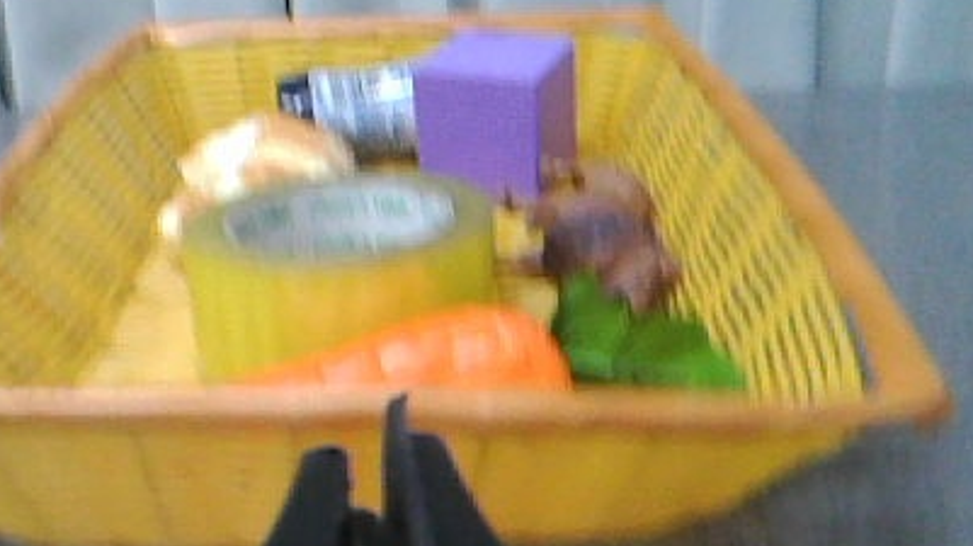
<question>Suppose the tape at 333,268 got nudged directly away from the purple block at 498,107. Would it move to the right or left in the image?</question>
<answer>left</answer>
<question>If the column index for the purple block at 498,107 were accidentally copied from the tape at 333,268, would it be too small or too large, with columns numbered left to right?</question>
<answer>too small</answer>
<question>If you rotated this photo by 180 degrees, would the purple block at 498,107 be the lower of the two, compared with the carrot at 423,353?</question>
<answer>yes</answer>
